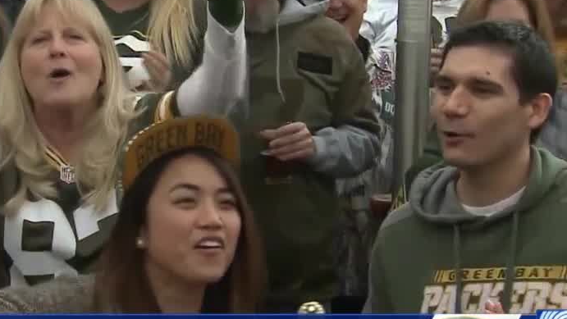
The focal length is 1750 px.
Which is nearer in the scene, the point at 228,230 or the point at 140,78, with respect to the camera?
the point at 228,230

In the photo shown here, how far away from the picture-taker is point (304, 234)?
15.0 feet

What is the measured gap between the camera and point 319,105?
15.2 ft

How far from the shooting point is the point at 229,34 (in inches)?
153

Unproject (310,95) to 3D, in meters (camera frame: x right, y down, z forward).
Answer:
(0.07, -0.17, 4.64)

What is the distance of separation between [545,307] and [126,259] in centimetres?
84

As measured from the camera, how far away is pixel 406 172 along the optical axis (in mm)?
4214

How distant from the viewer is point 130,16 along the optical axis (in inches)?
176

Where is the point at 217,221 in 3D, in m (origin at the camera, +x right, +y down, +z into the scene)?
(-0.13, 0.13, 3.56)

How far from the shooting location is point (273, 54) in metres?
4.61

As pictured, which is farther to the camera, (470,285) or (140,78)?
(140,78)

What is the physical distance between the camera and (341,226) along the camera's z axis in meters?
4.77

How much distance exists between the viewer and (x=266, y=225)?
14.8 ft

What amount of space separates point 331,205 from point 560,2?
0.91 meters

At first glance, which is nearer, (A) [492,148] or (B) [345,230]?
(A) [492,148]

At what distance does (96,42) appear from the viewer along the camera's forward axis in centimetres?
399

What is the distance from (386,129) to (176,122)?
2039 millimetres

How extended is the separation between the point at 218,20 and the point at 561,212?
874 mm

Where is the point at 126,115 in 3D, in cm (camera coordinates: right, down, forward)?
(-35, -10, 394)

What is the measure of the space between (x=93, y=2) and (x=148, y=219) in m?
0.79

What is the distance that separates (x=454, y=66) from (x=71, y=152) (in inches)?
34.8
